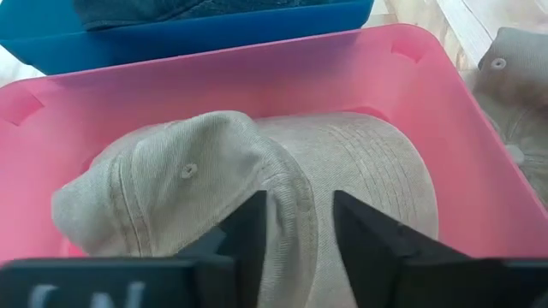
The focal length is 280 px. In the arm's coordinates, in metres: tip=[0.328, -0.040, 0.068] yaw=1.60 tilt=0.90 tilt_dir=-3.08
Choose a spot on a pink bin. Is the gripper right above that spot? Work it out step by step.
Pink bin: at (282, 78)
Going straight down, the gripper lands at: (301, 206)
Gap right in the picture ≈ -0.007 m
Gap up in the picture ≈ 0.099 m
Picture right, in the arm's axes = (cos(yaw), sin(yaw)) = (cos(1.60), sin(1.60)) = (-0.029, 1.000)
Picture up, in the arm's axes = (-sin(yaw), cos(yaw)) = (-1.000, -0.029)
Move = gap right · picture right + gap up · picture up = -0.007 · (-0.029, 1.000) + 0.099 · (-1.000, -0.029) = (-0.099, -0.010) m
Target = tip + move = (0.328, -0.040) + (-0.099, -0.010) = (0.229, -0.050) m
Length of the move = √((-0.099)² + (-0.010)²) = 0.100 m
Lined up (within 0.02 m)? 0.100 ≥ 0.02, so no
